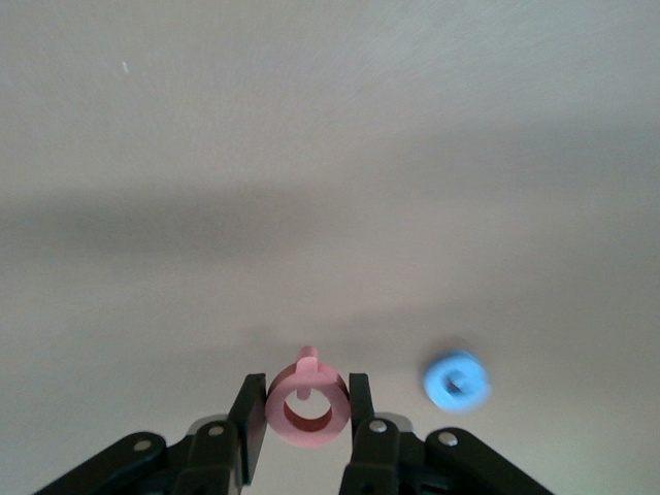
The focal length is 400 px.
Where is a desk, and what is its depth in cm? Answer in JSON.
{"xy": [330, 155], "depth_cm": 17.6}
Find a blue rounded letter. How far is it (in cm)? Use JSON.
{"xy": [456, 381], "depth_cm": 20.9}
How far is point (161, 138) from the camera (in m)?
0.170
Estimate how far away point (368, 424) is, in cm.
11.7
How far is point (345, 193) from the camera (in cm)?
18.2
